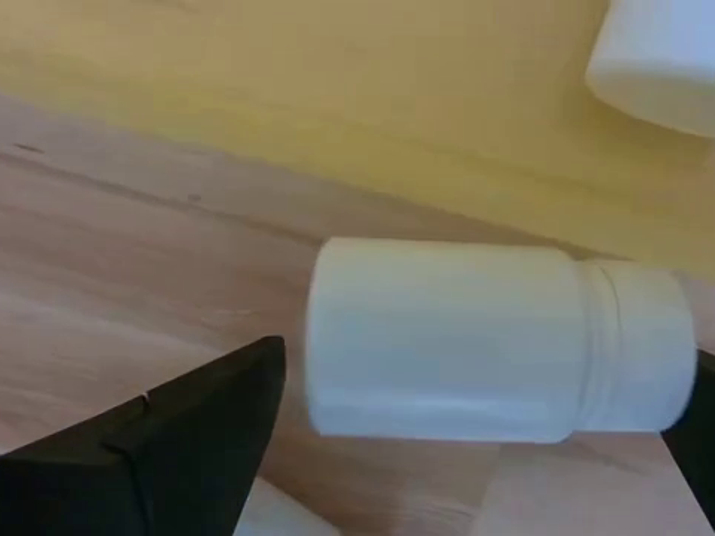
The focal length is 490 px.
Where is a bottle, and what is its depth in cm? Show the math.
Location: (498, 343)
Endpoints: (306, 336), (696, 350)
Span in pixels = √((696 − 306)² + (350 − 336)²) = 390 px
Actual span ≈ 7.0 cm
Distance = focal length × actual span / span in pixels = 490 × 7.0 / 390 = 8.8 cm
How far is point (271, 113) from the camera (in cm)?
11.1
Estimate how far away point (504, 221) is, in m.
0.12
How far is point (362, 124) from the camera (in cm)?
11.2
